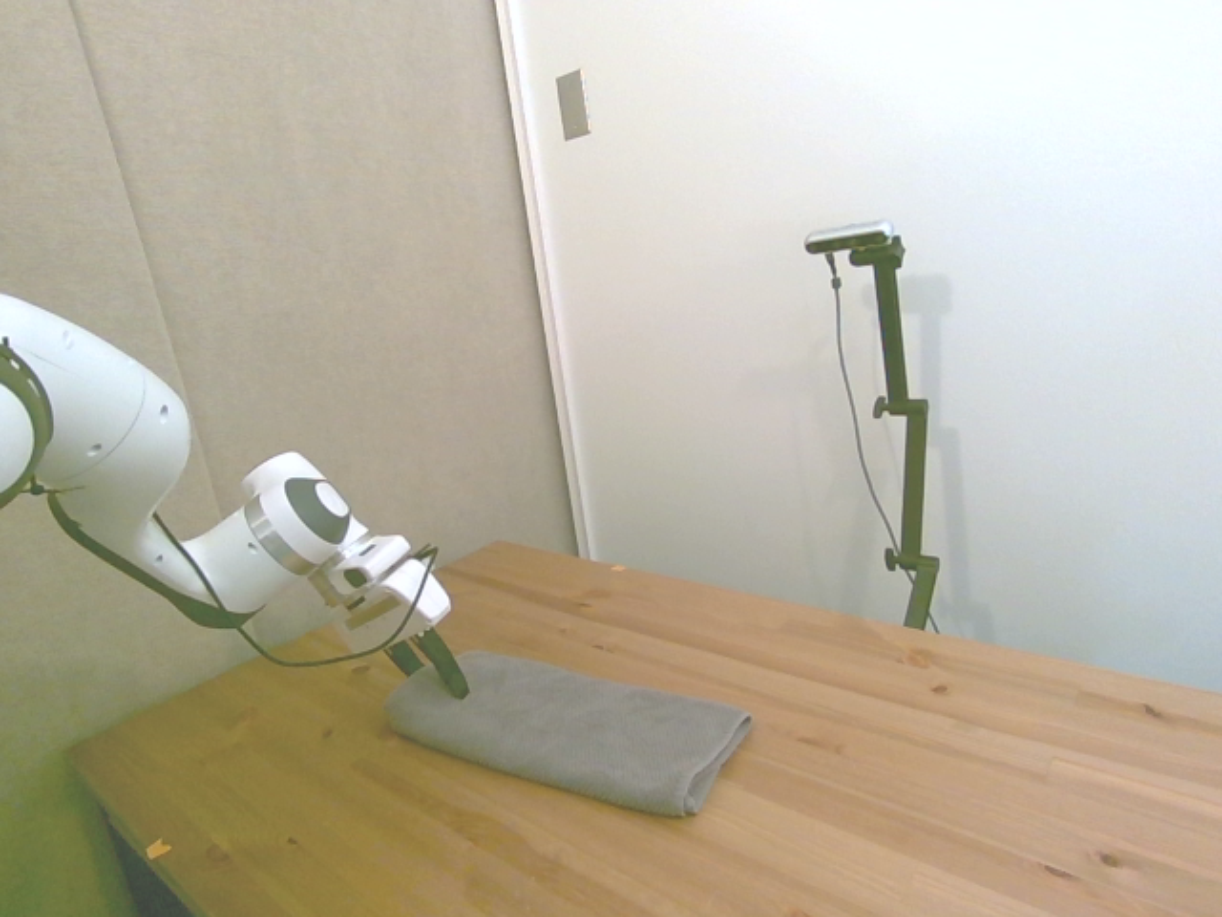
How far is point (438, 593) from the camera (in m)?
0.843
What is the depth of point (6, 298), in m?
0.496
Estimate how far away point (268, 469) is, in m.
0.828
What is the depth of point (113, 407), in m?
0.536
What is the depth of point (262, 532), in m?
0.748
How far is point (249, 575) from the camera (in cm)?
75.0
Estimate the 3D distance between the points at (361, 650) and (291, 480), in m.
0.270
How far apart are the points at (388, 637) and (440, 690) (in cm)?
10.3
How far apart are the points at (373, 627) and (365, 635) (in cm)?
2.7
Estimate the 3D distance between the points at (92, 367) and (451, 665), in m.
0.505
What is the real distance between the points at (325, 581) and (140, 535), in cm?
23.3
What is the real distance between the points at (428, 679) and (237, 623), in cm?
24.4
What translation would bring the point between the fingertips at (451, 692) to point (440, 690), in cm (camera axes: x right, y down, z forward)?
-1.8, 0.4, 1.9
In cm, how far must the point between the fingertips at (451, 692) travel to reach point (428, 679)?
3.7
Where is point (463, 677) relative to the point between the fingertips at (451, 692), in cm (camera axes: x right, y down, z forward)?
1.8, -2.5, -2.1
